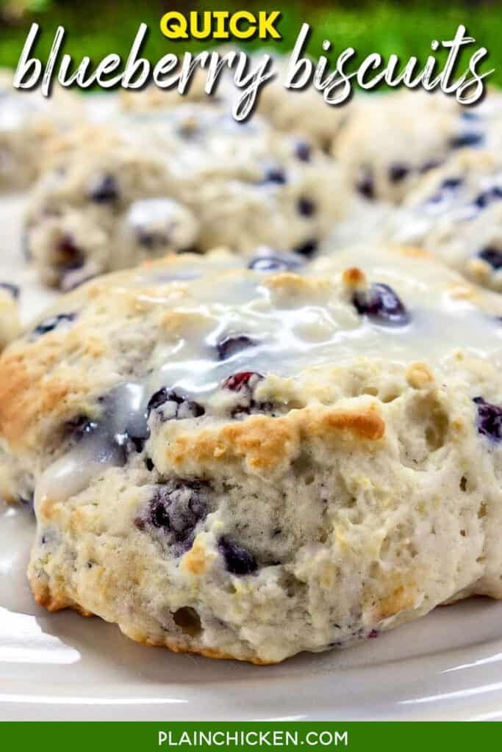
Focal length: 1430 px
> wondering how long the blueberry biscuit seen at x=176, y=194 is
7.0 centimetres
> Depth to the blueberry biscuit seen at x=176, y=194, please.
32.2 centimetres
